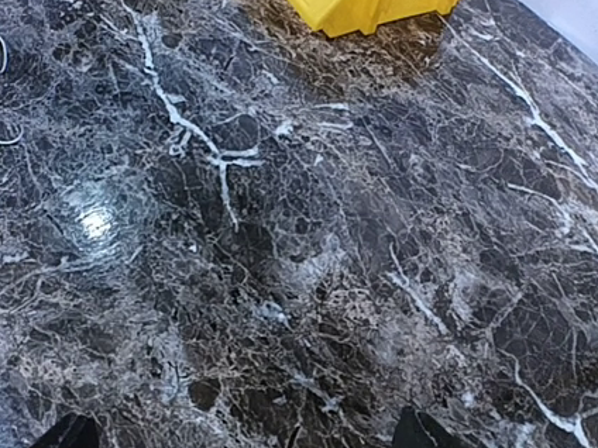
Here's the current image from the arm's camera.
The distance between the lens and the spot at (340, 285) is 26.2 cm.
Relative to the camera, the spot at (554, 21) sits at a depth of 45.2 cm.
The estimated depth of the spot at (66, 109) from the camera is 28.9 cm.
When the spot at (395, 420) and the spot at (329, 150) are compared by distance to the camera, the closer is the spot at (395, 420).
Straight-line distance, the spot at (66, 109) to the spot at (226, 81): 11.1 cm.
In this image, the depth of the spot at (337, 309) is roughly 25.6 cm.
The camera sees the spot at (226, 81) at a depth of 31.8 cm.
